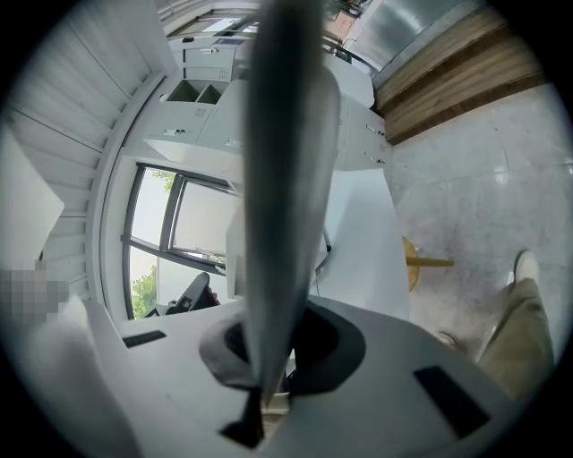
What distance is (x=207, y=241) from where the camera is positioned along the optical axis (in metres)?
1.449

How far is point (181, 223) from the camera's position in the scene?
51.14 inches

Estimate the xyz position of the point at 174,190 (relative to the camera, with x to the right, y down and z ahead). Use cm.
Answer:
(-120.3, -38.3, 119.0)

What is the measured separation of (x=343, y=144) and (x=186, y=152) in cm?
106.4

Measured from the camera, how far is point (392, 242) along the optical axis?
195 millimetres

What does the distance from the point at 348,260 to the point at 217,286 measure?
4.977ft

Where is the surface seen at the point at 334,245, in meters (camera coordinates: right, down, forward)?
(0.128, 0.050, 0.343)

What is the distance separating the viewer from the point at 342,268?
29.1 centimetres

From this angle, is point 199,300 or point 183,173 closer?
point 199,300

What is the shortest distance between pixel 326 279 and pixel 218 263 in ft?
4.283

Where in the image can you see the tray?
[282, 170]

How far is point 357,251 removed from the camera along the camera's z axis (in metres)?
0.265

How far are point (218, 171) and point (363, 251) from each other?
3.909 feet

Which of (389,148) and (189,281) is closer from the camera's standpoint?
(389,148)

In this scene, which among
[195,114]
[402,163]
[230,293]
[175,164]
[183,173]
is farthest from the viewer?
[183,173]

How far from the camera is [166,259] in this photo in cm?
121.4

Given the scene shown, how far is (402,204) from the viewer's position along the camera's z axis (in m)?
0.806

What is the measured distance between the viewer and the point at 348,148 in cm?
81.5
